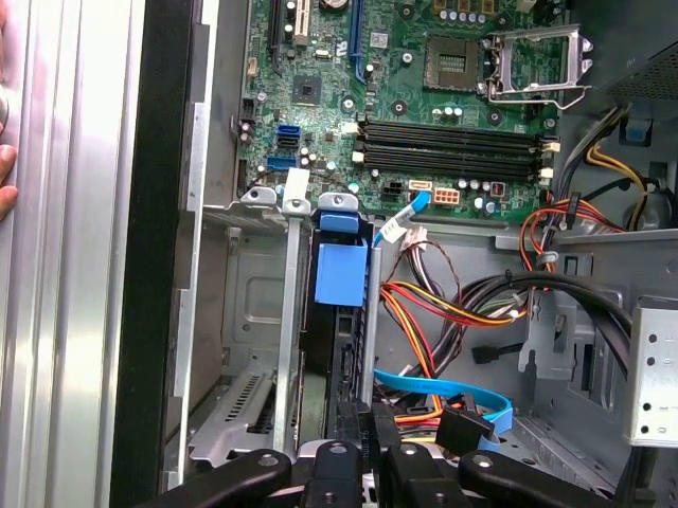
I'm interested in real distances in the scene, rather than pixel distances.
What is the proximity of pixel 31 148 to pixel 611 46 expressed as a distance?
17.38 inches

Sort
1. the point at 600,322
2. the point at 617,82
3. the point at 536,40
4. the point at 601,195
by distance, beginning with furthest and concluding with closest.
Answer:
the point at 601,195 → the point at 536,40 → the point at 617,82 → the point at 600,322

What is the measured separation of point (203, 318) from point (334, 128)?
17.1 cm

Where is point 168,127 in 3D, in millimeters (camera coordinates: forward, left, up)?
(165, 67, 52)

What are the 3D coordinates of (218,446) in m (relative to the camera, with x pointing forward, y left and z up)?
(0.197, 0.057, -0.089)

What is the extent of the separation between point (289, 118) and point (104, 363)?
9.80 inches

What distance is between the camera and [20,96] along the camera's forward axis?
0.336m

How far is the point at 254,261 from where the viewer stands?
0.337 metres

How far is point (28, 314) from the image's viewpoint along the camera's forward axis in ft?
1.108

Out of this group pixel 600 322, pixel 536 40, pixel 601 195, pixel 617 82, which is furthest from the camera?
pixel 601 195

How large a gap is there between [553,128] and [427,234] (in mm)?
128

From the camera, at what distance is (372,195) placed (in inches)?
12.75

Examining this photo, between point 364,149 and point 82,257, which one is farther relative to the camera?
point 82,257

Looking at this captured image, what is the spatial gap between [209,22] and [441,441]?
183mm

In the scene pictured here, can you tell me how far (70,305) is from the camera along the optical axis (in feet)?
1.112

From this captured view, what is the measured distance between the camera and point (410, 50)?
0.324 m

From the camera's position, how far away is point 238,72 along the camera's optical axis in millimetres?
312

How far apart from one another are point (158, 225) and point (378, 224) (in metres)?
0.198

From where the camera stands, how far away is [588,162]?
0.308 metres

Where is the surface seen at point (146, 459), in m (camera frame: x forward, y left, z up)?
(0.165, 0.077, -0.080)

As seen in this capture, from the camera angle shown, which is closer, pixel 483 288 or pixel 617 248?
pixel 617 248

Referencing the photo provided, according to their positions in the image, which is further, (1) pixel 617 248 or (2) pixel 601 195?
(2) pixel 601 195

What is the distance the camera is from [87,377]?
13.39 inches
